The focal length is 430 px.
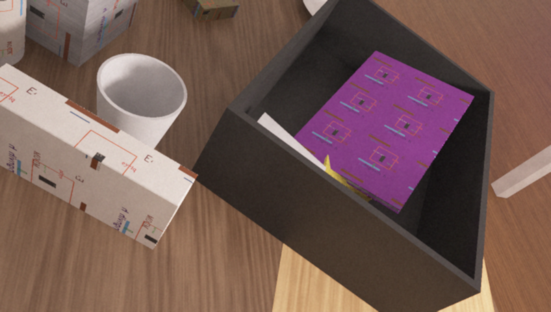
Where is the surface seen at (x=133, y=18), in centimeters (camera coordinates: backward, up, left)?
(-57.6, 18.3, 19.0)

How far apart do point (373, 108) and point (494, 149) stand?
1.968 m

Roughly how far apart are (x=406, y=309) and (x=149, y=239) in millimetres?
286

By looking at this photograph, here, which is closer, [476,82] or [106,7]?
[106,7]

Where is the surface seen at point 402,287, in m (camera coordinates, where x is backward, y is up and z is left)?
(-0.455, -0.139, -0.134)

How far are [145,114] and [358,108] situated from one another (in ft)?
0.939

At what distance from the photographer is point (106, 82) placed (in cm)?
42.3

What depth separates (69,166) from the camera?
1.201 ft

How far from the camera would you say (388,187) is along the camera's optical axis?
0.521 meters

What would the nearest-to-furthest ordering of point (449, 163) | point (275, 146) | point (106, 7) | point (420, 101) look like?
point (275, 146) → point (106, 7) → point (420, 101) → point (449, 163)

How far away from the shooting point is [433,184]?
0.656 m

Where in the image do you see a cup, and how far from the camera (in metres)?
(140, 95), 0.465 metres

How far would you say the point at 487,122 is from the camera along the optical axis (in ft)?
2.051

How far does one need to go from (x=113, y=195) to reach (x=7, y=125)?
0.101m

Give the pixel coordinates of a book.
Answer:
[384,128]

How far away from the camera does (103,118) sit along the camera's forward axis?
1.336 feet

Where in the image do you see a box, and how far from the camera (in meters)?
(87, 160), 0.352 meters

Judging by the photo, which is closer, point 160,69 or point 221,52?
point 160,69

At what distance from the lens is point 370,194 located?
1.712 feet

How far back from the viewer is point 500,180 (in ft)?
6.623
